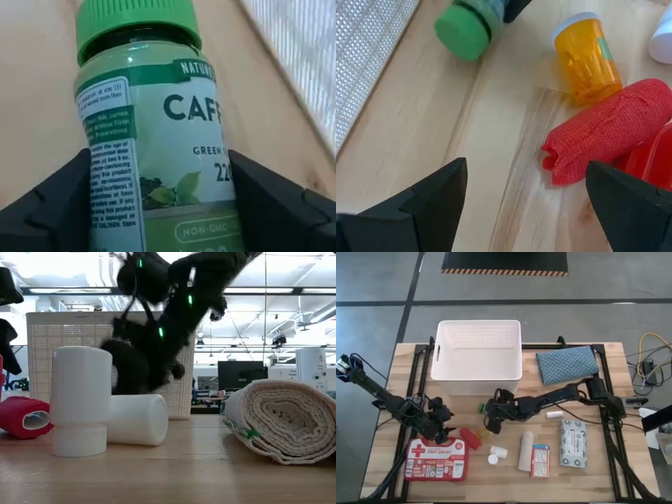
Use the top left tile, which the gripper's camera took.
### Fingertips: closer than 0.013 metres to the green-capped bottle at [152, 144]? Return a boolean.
False

